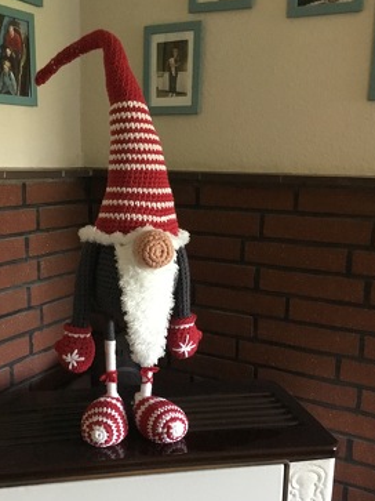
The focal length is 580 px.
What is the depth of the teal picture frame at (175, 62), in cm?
150.3
